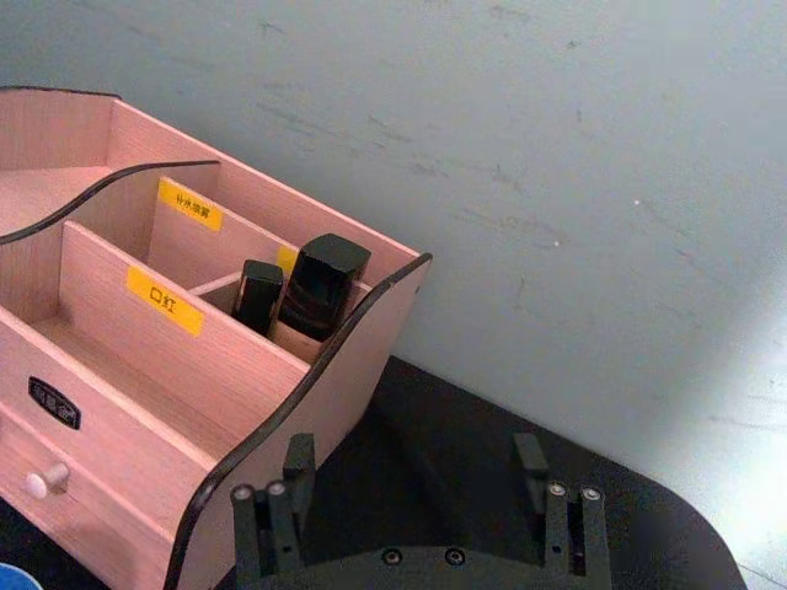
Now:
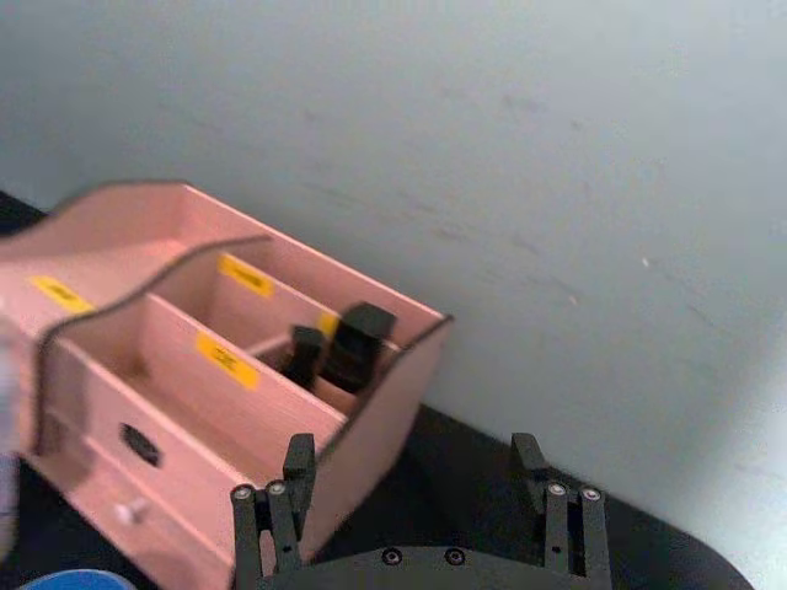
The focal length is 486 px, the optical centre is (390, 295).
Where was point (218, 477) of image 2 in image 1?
[156, 443]
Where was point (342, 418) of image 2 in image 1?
[305, 368]
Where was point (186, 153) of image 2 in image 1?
[117, 64]
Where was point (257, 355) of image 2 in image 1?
[204, 296]
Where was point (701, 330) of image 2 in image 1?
[689, 276]
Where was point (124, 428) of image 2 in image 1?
[35, 383]
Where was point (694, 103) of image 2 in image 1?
[707, 19]
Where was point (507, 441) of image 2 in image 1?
[479, 394]
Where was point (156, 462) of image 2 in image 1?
[78, 424]
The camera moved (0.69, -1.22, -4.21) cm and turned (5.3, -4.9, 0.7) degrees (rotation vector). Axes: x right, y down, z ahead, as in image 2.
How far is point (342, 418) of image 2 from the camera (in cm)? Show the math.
In image 1: (305, 368)
Lens distortion: small
With the camera's turn undone = (305, 368) rotated by (-5.3, 4.9, -0.7) degrees = (347, 414)
Shift in x = 347 - 342 = 5 px, too small to triangulate
Depth by eye ≈ 25.6 cm
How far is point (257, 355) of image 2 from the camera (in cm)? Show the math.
In image 1: (204, 296)
Lens distortion: small
With the camera's turn undone = (204, 296) rotated by (-5.3, 4.9, -0.7) degrees = (250, 342)
Shift in y = 342 - 355 = -13 px
Pixels from centre = 342 - 295 = 47 px
Depth = (focal length * move down - pixels from centre * move ahead) / shift = (486 * (-1.22) - 47 * (-4.21)) / (-13) = (-592.92 - (-197.87)) / (-13) = -395.05 / (-13) = 30.4 cm
